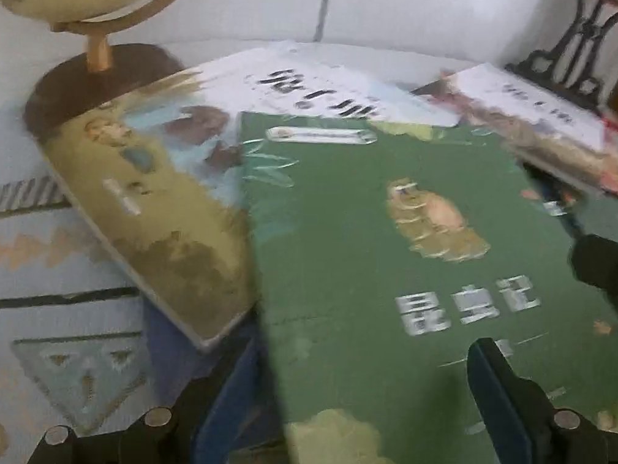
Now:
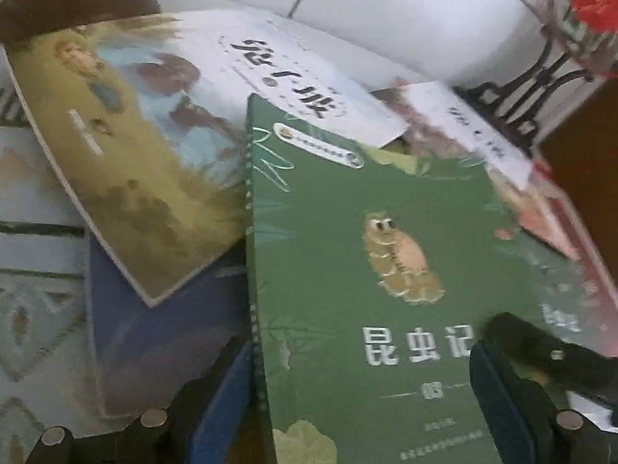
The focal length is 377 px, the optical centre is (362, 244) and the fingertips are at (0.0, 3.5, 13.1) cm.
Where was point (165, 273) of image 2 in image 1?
[216, 314]
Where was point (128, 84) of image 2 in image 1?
[159, 143]
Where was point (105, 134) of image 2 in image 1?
[143, 194]
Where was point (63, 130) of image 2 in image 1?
[102, 200]
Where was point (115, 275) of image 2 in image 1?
[166, 324]
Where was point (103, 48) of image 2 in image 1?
[131, 117]
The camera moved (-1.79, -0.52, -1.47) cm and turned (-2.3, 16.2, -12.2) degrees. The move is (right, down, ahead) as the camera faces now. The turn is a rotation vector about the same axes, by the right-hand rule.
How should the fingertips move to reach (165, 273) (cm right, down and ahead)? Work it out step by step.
Same point in image 1: (216, 314)
Lens distortion: large, but it has little effect on this depth
With the camera's turn undone = (216, 314) rotated by (2.3, -16.2, 12.2) degrees = (63, 259)
Parallax in x = 63 - 165 = -102 px
Pixels from centre = 63 - 362 = -299 px
Depth = (focal length · move right - pixels from centre · move ahead) / parallax = (377 · (-1.79) - (-299) · (-1.47)) / (-102) = (-674.83 - 439.53) / (-102) = -1114.36 / (-102) = 10.9 cm
Right of the camera ≈ -6.3 cm
Down from the camera ≈ 0.9 cm
From the fingertips = (right, down, depth) - fingertips = (-6.3, 0.9, 10.9) - (0.0, 3.5, 13.1) = (-6.3, -2.6, -2.2) cm
Would closing now pinch that exact spot? no
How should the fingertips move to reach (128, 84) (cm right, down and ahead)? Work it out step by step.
Same point in image 1: (159, 143)
Lens distortion: too large to triangulate
Estimated depth ≈ 14.7 cm
Right of the camera ≈ -11.5 cm
Down from the camera ≈ -7.9 cm
From the fingertips = (right, down, depth) - fingertips = (-11.5, -7.9, 14.7) - (0.0, 3.5, 13.1) = (-11.5, -11.4, 1.6) cm
Would closing now pinch that exact spot? no
